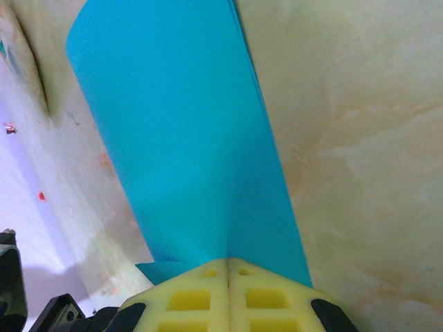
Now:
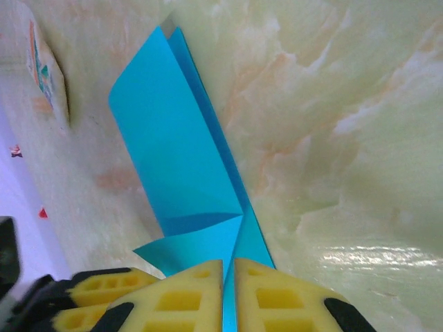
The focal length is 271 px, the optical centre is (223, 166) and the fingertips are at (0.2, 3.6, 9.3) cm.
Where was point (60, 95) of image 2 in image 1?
[29, 81]
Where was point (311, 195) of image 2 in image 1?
out of view
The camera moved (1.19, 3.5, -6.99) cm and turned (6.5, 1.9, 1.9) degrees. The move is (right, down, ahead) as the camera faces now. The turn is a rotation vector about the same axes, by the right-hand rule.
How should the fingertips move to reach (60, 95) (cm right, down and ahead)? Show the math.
In image 1: (29, 81)
Lens distortion: small
Corrected for the turn = (29, 81) rotated by (-6.5, -1.9, -1.9) degrees = (18, 119)
Shift in x = 18 - 60 = -42 px
Pixels from centre = 18 - 223 = -205 px
Depth = (focal length × move right - pixels from centre × move ahead) / shift = (271 × 1.19 - (-205) × (-6.99)) / (-42) = (322.49 - 1432.95) / (-42) = -1110.46 / (-42) = 26.4 cm
Right of the camera ≈ -16.1 cm
Down from the camera ≈ -7.0 cm
From the fingertips = (right, down, depth) - fingertips = (-16.1, -7.0, 26.4) - (0.2, 3.6, 9.3) = (-16.3, -10.6, 17.1) cm
Between the fingers? no
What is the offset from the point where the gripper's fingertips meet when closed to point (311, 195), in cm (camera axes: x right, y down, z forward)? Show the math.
In image 1: out of view, so can't triangulate
Depth by eye ≈ 11.2 cm
Right of the camera = (x - centre x) × depth / focal length = (311 - 223) × 11.2 / 271 = 3.6 cm
Down from the camera = (y - centre y) × depth / focal length = (195 - 166) × 11.2 / 271 = 1.2 cm
From the fingertips = (right, down, depth) - fingertips = (3.6, 1.2, 11.2) - (0.2, 3.6, 9.3) = (3.4, -2.4, 1.9) cm
Between the fingers? no
